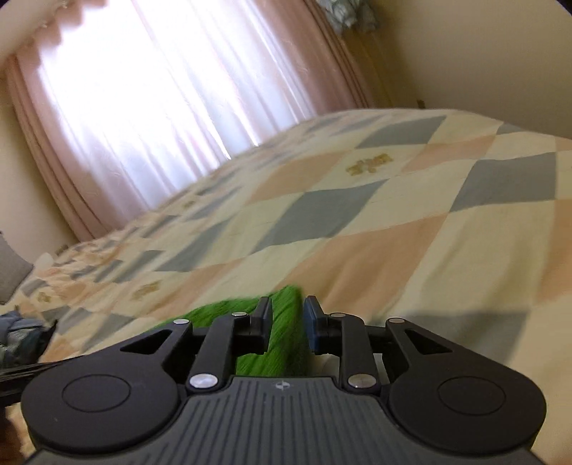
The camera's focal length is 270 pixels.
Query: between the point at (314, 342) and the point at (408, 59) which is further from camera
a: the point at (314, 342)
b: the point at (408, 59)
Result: b
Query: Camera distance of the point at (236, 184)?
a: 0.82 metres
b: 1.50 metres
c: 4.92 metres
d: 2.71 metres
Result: a
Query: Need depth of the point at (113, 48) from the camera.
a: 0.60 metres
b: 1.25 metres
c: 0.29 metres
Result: b
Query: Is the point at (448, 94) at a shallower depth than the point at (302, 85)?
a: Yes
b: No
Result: a
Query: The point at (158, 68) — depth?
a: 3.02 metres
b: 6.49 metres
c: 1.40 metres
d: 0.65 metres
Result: c
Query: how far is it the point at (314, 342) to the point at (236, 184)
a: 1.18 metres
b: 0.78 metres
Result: b
